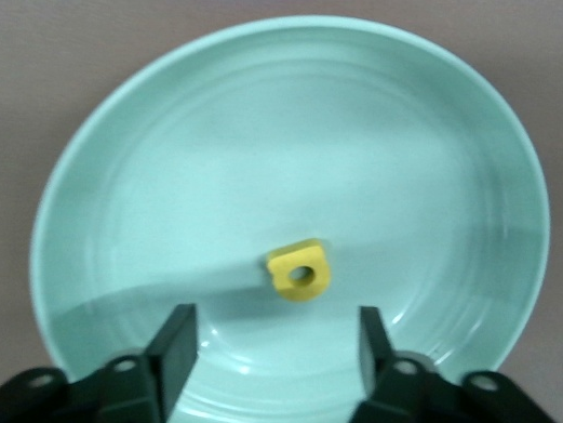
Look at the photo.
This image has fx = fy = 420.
jaw alignment to the green plate at <277, 132>: 0.1 cm to the left, 7.6 cm up
remaining fingertip advance to the green plate at <277, 132>: 0.6 cm
